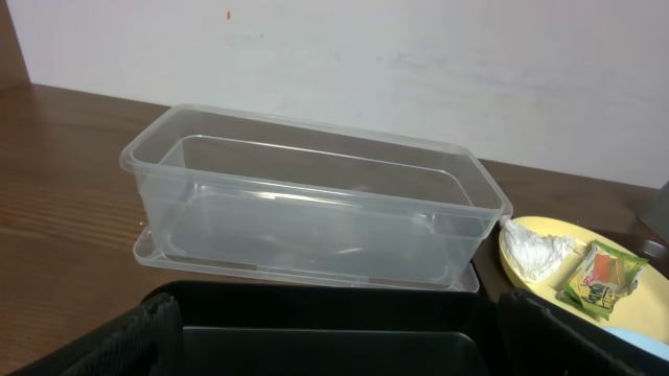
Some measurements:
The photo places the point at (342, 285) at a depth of 12.2 inches.
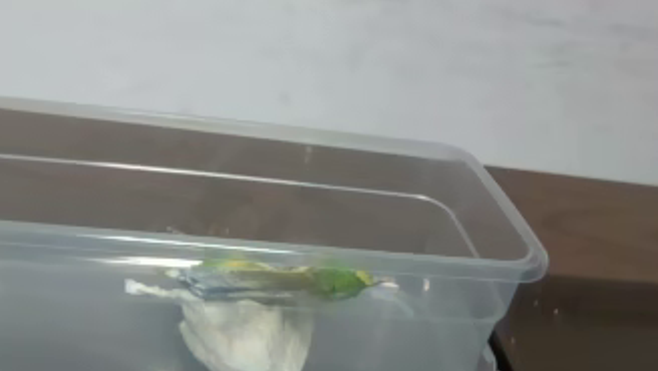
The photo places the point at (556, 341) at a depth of 15.9 inches.
